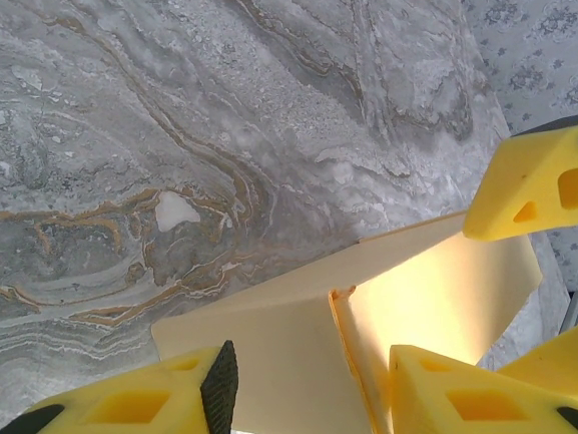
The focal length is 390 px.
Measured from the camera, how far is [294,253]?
22.4cm

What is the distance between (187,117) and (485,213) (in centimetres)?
14.7

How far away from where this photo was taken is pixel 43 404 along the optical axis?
66 millimetres

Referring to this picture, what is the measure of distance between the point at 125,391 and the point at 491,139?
1.822 ft

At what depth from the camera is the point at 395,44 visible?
0.39 m

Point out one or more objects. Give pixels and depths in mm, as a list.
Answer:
- box (437, 290): 117 mm

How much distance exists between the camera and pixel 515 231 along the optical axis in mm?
109

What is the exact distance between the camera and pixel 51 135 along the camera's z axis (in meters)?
0.15

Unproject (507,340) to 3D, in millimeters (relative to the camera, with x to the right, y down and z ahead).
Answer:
(222, 125, 389)

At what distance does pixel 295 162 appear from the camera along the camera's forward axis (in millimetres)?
244

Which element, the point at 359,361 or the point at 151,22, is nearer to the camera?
the point at 359,361

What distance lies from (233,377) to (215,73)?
173 millimetres

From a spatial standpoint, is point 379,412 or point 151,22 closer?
point 379,412

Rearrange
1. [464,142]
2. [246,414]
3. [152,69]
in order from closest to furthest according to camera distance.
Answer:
[246,414] → [152,69] → [464,142]

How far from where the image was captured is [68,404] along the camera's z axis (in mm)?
65

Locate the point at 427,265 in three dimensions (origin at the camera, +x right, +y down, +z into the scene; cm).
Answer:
(4.1, 1.4, 11.6)

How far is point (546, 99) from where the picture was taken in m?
0.60

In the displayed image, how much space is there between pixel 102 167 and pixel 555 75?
67.8cm
